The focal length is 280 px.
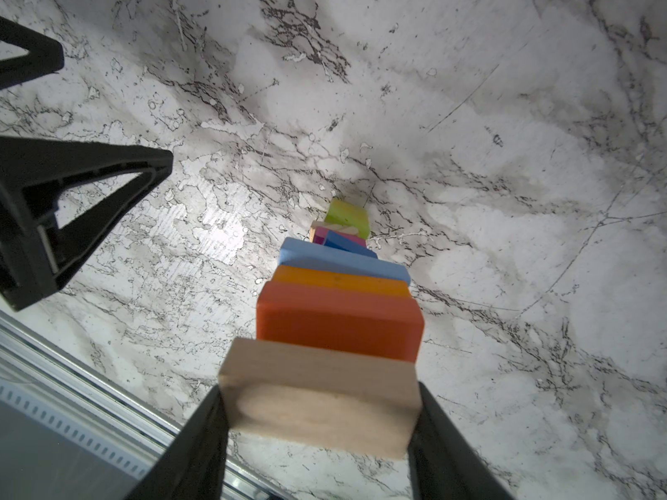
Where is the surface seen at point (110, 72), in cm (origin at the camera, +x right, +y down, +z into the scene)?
(-16.5, -12.2, 19.3)

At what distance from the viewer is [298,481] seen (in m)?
0.356

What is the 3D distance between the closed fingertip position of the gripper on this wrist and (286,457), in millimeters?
312

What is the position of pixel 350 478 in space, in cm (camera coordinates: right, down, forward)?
(2.0, 25.7, 34.7)

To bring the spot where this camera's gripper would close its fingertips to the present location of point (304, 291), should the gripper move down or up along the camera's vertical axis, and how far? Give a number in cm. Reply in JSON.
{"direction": "up", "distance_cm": 3.3}

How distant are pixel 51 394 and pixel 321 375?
0.432m

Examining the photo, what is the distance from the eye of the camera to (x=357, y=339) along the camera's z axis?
0.102 metres

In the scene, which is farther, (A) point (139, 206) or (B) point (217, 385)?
(A) point (139, 206)

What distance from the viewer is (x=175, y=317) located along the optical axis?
273mm

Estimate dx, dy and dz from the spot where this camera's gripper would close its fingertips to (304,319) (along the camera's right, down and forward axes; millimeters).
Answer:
(-5, -24, 4)

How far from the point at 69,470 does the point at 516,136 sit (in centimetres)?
63.6

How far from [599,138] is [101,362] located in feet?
1.604

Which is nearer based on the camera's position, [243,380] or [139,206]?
[243,380]

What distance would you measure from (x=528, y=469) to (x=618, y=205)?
275 mm

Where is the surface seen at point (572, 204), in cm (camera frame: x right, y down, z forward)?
(17.5, -3.2, 21.3)

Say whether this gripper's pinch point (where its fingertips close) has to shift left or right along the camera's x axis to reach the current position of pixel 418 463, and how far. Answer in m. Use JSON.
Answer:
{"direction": "right", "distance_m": 0.030}

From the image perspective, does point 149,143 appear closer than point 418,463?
No

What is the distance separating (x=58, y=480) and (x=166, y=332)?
13.28 inches

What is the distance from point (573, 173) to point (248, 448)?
410 mm

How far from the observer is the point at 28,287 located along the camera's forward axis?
107mm

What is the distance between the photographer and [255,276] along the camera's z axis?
250 mm

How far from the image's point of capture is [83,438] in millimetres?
351

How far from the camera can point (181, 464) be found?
0.200ft

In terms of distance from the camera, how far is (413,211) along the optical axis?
0.725ft

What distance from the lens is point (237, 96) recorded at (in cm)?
19.6

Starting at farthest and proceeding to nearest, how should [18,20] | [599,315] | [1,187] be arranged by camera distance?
1. [599,315]
2. [18,20]
3. [1,187]

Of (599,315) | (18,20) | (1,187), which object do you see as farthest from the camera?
(599,315)
